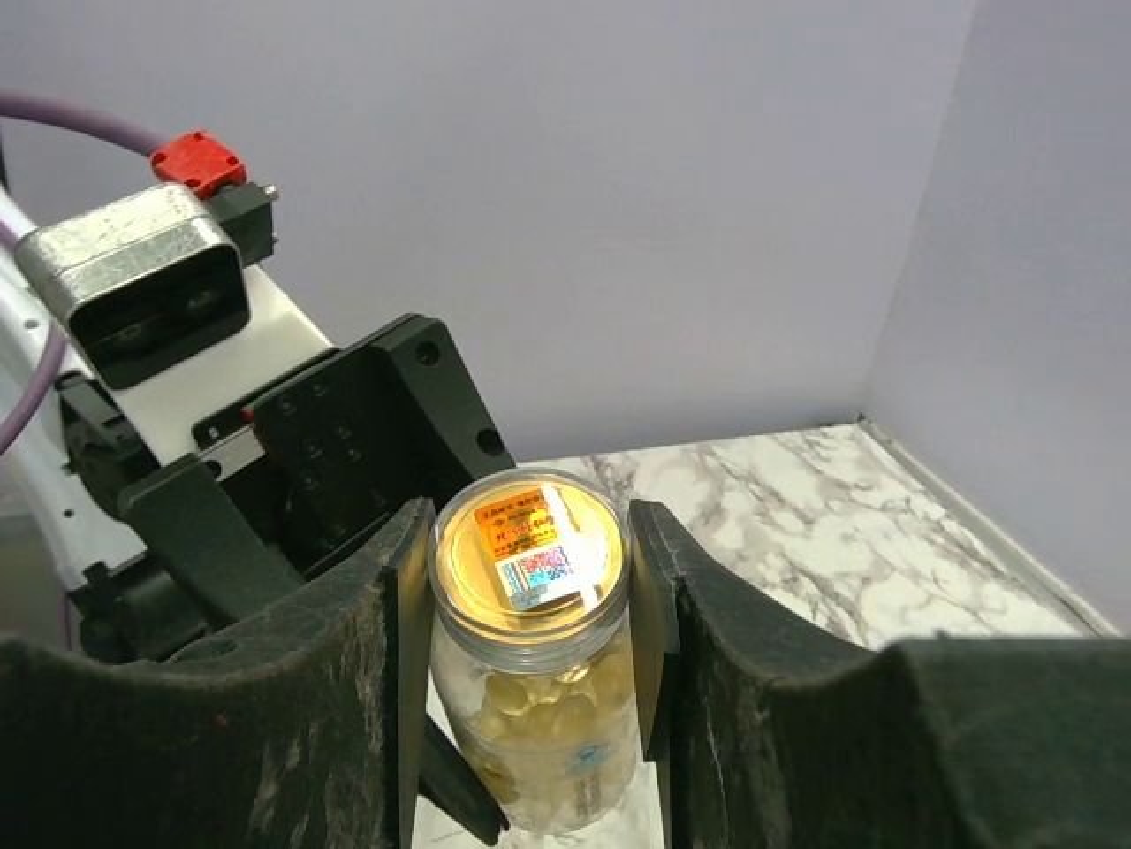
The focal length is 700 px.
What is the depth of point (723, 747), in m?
0.070
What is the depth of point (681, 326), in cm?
80.1
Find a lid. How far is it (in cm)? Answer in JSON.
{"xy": [527, 570], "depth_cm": 13.0}
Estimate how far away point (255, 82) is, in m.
0.566
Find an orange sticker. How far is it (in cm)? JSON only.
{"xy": [516, 526], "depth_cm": 13.7}
